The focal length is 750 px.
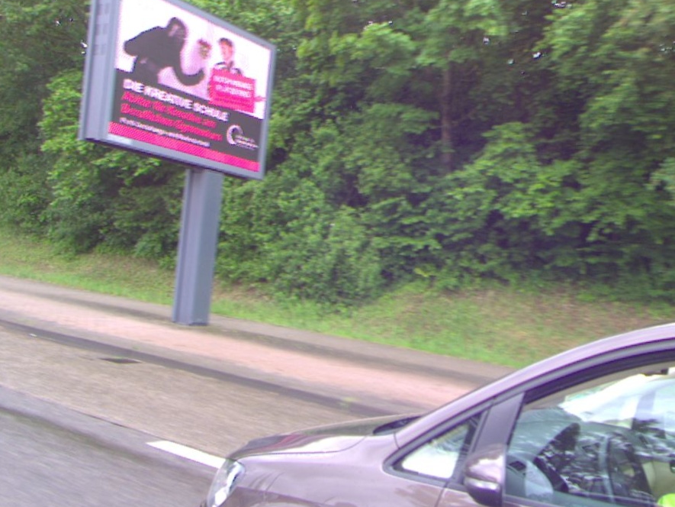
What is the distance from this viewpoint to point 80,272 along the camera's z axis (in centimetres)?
2554

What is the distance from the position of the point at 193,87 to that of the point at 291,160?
6467 millimetres

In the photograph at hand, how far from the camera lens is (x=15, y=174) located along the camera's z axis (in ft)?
101

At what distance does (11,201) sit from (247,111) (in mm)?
17637

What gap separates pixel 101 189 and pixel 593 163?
52.5 ft

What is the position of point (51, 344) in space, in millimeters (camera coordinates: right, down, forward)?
(-4222, 1336, 11882)

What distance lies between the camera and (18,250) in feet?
97.9

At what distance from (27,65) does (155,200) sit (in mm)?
6018

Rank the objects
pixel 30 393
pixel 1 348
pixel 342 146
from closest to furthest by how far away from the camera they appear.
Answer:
pixel 30 393 < pixel 1 348 < pixel 342 146

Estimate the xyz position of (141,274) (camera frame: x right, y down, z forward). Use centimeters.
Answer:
(-594, 64, 2422)

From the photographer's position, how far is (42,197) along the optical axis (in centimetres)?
2660

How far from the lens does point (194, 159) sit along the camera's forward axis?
48.8 ft

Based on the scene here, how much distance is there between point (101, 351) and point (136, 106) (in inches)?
171

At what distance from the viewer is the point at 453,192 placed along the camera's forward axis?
722 inches

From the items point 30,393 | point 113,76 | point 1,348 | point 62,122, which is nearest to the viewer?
point 30,393

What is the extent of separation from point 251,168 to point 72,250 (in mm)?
13290

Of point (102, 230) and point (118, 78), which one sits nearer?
point (118, 78)

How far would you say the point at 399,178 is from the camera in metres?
17.9

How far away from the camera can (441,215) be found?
18.3 metres

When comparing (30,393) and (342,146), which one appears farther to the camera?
(342,146)

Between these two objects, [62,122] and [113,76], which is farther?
[62,122]

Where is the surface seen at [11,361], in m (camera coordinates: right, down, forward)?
(-3.94, 1.29, 9.80)

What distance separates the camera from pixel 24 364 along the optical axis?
9.71m
